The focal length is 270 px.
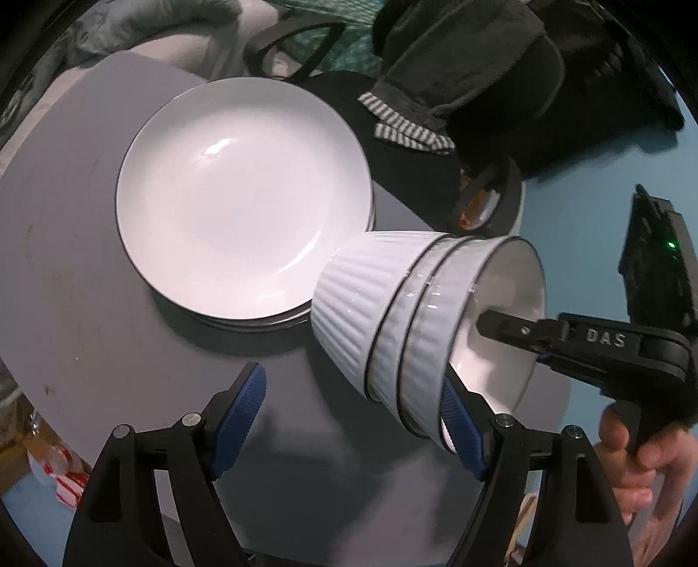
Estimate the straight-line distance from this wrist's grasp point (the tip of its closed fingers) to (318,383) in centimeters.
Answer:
6.6

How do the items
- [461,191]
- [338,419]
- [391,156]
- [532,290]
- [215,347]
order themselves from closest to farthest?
[532,290], [215,347], [338,419], [391,156], [461,191]

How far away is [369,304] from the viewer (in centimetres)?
11.1

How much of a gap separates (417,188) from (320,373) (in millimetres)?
446

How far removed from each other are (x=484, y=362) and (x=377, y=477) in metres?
0.14

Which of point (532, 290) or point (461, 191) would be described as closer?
point (532, 290)

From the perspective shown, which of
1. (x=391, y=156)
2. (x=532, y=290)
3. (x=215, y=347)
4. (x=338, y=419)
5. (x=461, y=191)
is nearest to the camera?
(x=532, y=290)

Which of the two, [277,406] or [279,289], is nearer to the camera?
[279,289]

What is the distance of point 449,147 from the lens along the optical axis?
0.50 m

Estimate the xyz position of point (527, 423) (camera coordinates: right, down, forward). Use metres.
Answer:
(0.262, 0.191, 0.290)

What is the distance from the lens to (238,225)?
14.7 centimetres

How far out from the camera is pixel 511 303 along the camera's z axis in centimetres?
14.9

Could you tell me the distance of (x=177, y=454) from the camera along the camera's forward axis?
5.2 centimetres

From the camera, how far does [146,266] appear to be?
0.351ft

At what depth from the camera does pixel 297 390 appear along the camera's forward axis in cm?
17.9

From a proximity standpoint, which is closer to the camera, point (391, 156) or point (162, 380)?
point (162, 380)

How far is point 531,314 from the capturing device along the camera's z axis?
0.14 metres

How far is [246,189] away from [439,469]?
30.6cm

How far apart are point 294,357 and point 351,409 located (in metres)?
0.06

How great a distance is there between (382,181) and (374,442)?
1.422ft

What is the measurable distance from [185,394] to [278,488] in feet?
0.34

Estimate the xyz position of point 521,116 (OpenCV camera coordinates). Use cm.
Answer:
(36.6, -37.0, 37.8)

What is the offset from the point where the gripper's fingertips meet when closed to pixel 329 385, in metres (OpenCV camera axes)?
(-0.013, 0.033, 0.057)

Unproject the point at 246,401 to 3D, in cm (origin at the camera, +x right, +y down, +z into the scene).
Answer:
(-3.8, 4.0, 8.8)

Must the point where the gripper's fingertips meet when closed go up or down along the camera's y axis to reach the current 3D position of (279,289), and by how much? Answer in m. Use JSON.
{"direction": "up", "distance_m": 0.037}

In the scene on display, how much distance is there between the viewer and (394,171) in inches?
18.94

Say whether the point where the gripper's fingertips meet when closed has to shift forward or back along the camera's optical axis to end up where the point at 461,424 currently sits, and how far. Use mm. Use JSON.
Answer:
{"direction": "back", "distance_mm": 54}
